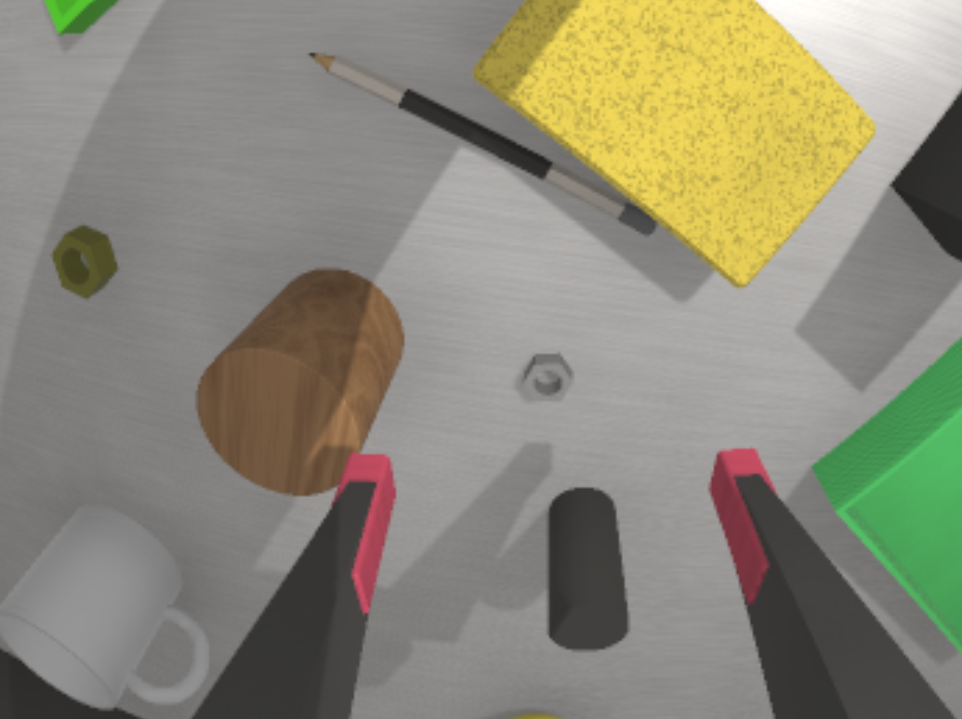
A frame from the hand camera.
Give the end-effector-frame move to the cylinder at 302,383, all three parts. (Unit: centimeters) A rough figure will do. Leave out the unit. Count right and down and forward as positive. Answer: -7, +0, +3
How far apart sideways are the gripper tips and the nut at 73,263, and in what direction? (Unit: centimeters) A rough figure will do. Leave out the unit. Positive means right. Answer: -20
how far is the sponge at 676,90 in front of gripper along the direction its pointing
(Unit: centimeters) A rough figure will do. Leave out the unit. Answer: 7
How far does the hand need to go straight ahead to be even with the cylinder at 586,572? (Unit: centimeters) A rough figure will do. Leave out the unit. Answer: 4
